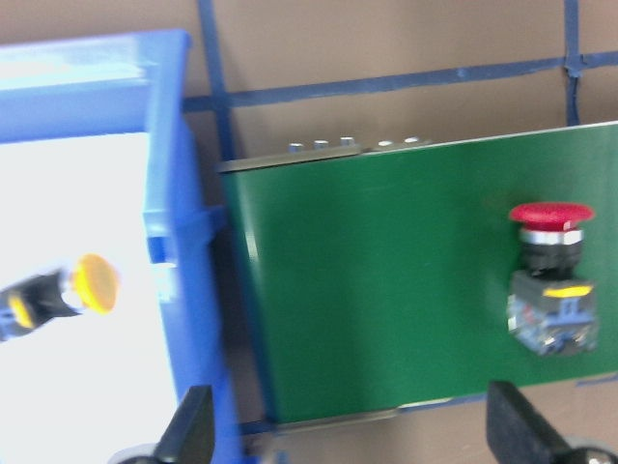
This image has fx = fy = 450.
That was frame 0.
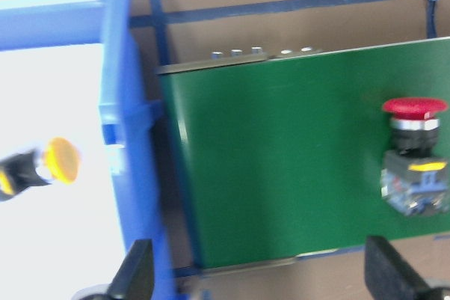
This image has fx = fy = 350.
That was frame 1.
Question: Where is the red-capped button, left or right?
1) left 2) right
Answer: 2

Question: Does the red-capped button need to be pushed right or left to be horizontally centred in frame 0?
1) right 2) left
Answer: 2

